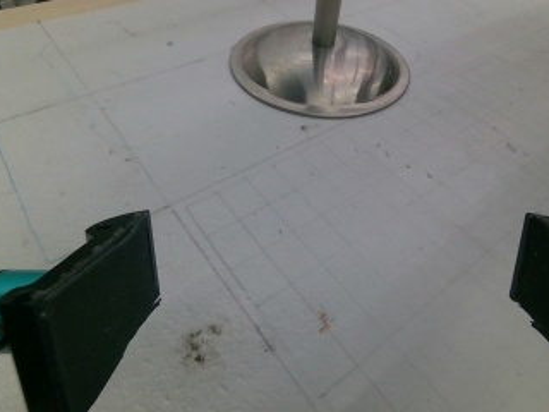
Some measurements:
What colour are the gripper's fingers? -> The gripper's fingers are black.
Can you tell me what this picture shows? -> A metal object with a thin rod rising from it rests on a pale, smudged surface marked with faint grid lines, with dark gripper fingers at the left and right edges.
How much farther than the point at (482, 227) is the point at (174, 35) from the camera? Report lengths in mm. -> 132
I'd like the distance from the camera to the point at (184, 31). Report lengths in mm. -> 349
Quick one: depth of the point at pixel (412, 198)? Report lengths in mm. -> 225
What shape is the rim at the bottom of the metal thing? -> The rim is round.
